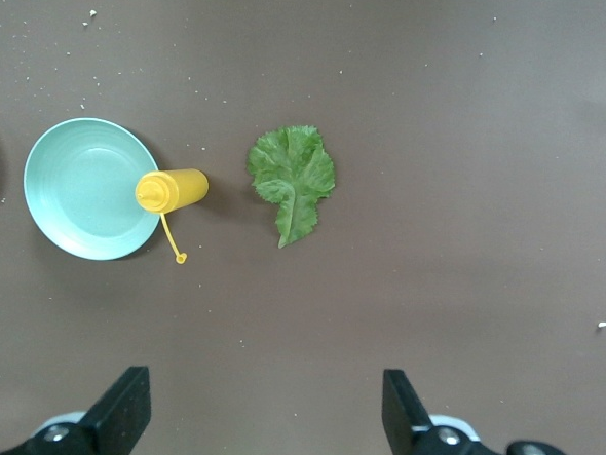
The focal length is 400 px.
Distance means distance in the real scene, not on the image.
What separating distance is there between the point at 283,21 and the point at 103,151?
1.008 ft

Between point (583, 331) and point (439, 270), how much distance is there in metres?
0.24

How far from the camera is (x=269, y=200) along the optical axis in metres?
0.54

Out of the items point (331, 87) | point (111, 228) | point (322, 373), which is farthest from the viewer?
point (322, 373)

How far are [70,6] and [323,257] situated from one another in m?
0.48

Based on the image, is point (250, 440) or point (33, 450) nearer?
point (33, 450)

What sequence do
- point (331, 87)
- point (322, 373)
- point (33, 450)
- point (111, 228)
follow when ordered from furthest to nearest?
point (322, 373) > point (111, 228) > point (331, 87) > point (33, 450)

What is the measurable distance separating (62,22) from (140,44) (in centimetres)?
10.9

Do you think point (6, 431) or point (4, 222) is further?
point (6, 431)

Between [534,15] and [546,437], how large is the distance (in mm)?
624

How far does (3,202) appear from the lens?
1.902ft

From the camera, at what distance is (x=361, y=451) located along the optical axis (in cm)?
64.2

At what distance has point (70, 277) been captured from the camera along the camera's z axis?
0.60 metres

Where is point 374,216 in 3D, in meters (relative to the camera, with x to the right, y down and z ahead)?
(0.102, -0.016, 0.571)

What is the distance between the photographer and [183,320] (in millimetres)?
607

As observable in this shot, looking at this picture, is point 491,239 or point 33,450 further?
point 491,239

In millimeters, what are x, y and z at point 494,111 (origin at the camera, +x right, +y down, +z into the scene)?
(258, -157, 540)

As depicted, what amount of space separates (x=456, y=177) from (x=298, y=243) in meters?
0.24

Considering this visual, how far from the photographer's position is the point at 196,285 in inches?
23.46

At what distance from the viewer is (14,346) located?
62.3 centimetres

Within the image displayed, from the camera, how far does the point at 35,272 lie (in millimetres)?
599

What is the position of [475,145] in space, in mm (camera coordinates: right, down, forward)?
(236, -113, 549)

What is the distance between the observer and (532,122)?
0.54 meters
